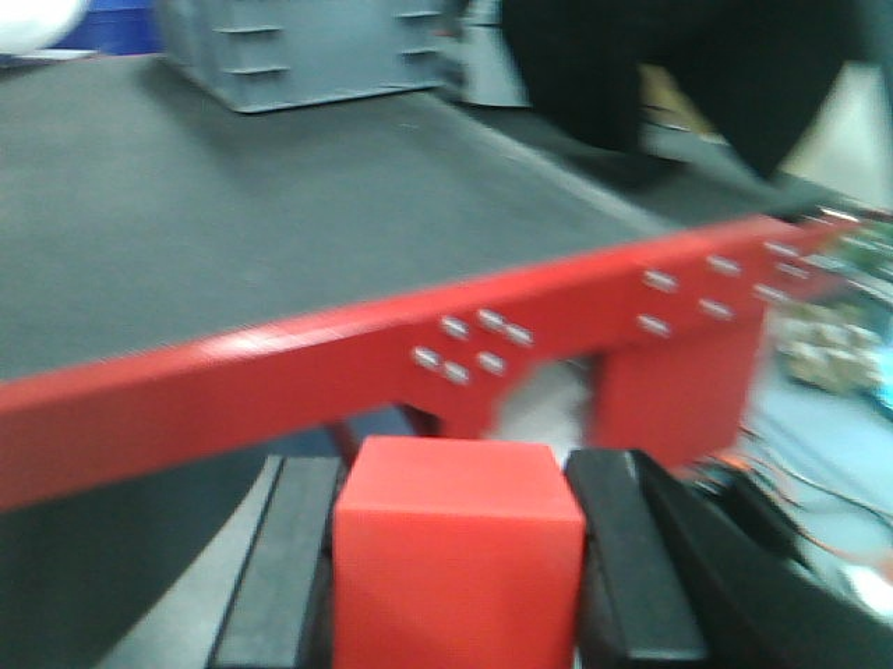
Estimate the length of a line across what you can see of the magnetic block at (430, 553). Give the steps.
Physical size ~ 3.3 cm
Endpoints: (334, 553), (582, 553)
Size in pixels = 582 - 334 = 248 px
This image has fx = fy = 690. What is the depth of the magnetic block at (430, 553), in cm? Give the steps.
Distance = focal length * physical size / size in pixels = 690 * 3.3 / 248 = 9.2 cm
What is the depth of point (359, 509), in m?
0.090
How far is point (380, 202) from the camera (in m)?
0.902
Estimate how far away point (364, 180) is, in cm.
97.0
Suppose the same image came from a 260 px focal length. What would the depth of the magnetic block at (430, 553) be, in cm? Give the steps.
Distance = focal length * physical size / size in pixels = 260 * 3.3 / 248 = 3.5 cm
